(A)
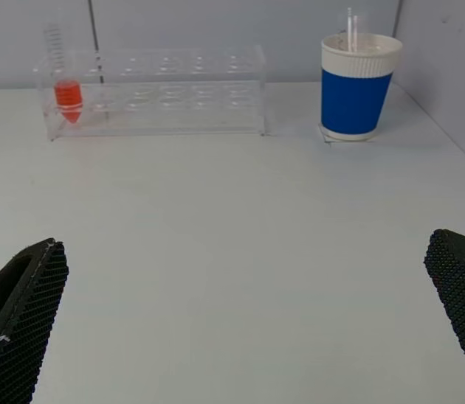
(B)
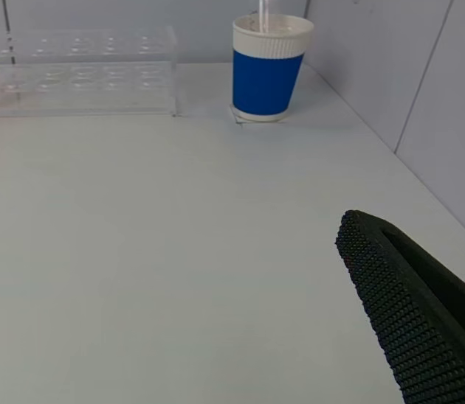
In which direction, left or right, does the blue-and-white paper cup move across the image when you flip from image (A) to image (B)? left
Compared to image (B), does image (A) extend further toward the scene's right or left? left
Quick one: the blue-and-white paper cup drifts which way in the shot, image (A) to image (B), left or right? left
